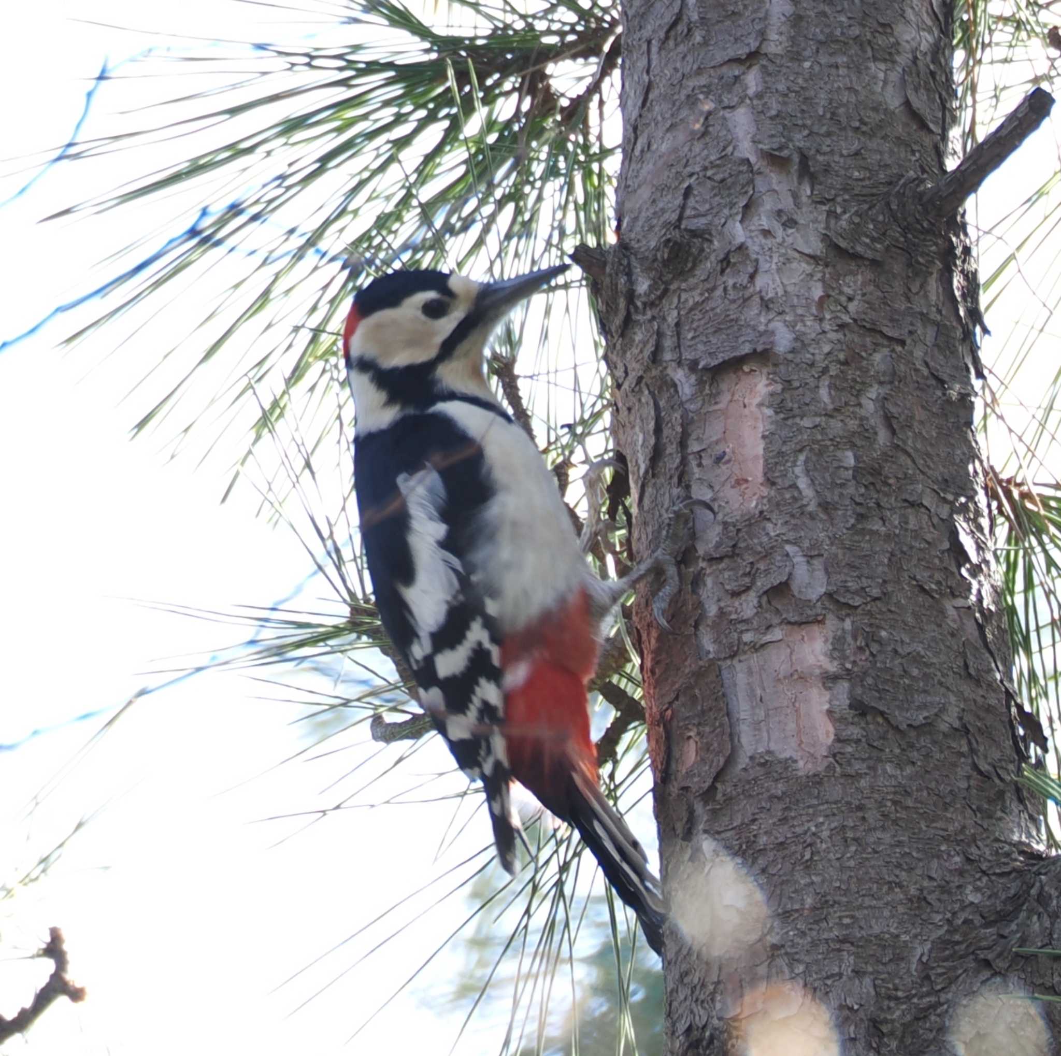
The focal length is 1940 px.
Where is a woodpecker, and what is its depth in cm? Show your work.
Pixel: (481, 562)
Edge pixels: (390, 276), (656, 950)
Size in pixels = √((656 - 390)² + (950 - 276)²) = 725 px
True size ≈ 21.8 cm
Depth = focal length × true size / size in pixels = 1940 × 21.8 / 725 = 58.3 cm
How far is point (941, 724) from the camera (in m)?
0.444
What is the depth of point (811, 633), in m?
0.459
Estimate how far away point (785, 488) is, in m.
0.475
